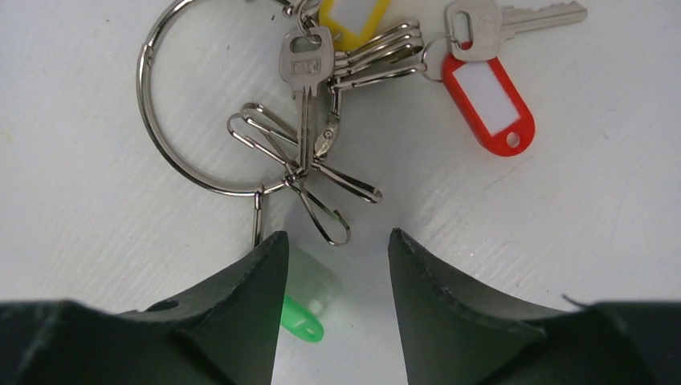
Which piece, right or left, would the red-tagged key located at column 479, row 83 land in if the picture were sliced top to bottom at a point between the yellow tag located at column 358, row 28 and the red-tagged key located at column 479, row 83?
Right.
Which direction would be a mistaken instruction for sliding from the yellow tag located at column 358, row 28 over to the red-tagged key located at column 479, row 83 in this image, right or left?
Left.
